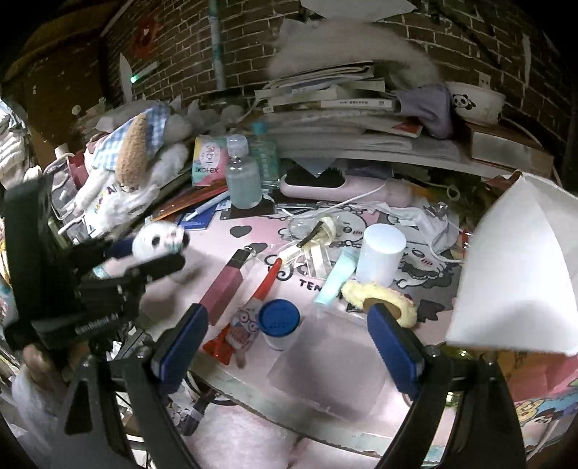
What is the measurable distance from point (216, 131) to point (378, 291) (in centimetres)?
46.1

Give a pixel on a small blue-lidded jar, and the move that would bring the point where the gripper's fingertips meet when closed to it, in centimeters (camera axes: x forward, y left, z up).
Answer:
[279, 323], offset (1.9, 0.8, -1.9)

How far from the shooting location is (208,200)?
0.34m

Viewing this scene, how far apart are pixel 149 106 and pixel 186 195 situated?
1.379ft

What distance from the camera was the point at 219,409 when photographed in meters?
0.25

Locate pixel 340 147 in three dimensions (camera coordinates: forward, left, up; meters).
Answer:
(0.292, -0.075, 0.140)

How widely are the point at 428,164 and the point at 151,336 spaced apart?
15.07 inches

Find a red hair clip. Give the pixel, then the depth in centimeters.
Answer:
(262, 288), 19.7 centimeters

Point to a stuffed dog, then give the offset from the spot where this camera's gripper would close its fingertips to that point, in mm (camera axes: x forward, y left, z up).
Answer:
(133, 158), offset (102, 214, 154)

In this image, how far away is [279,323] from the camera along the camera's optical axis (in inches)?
5.84

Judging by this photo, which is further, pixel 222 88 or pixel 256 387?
pixel 222 88

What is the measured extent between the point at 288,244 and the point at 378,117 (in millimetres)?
247

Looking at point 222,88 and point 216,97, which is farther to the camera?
point 222,88

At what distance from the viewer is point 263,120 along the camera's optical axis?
1.262 ft

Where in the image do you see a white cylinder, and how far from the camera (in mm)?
(381,252), 169 mm

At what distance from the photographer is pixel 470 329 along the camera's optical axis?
0.07 m

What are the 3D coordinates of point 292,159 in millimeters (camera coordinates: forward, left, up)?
(331, -6, 134)

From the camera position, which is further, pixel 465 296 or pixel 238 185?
pixel 238 185

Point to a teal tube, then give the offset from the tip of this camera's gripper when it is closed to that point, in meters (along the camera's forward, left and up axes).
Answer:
(336, 275), offset (0.074, -0.043, 0.007)

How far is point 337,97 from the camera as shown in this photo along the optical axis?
11.60 inches

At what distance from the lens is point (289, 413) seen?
12.6 cm

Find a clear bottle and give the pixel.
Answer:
(243, 180)

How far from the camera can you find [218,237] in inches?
10.96
